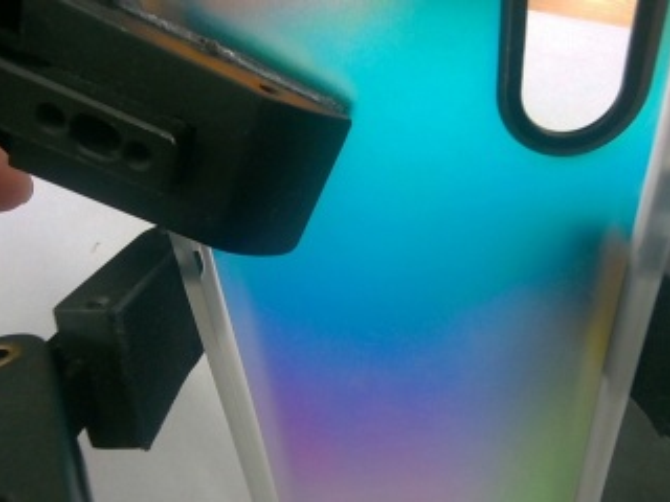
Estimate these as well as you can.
depth reading for pixel column 662, row 285 (centimeters):
7
pixel column 662, row 285 ↔ the iridescent case at column 434, row 241 distance (centimeters):
4
depth reading for pixel column 470, row 448 (centimeters):
9
the iridescent case at column 434, row 241 observed depth (centimeters):
7
distance from camera to pixel column 490, row 354 (centimeters):
8
true distance pixel column 313, row 354 to pixel column 543, row 406 (centimeters):
4
distance from camera to pixel column 572, row 396 (centimeters):
8
depth of pixel column 313, row 354 (centimeters):
8
